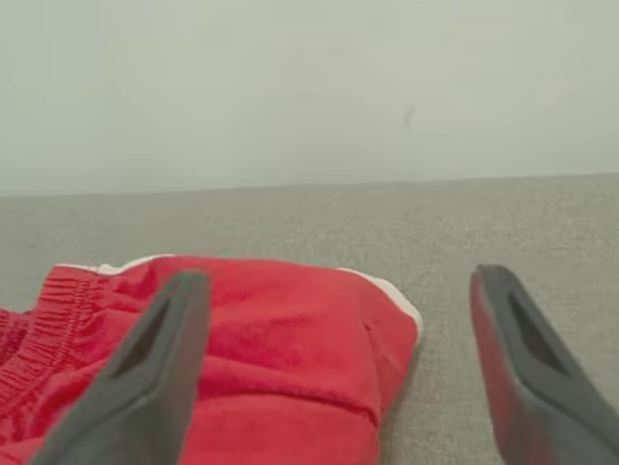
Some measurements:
the surface at (437, 139) camera depth: 55.7 cm
farther from lens, the surface at (604, 55) or the surface at (114, 264): The surface at (604, 55)
range to the surface at (297, 425): 17.5 cm
depth reading for the surface at (537, 381): 8.1 cm
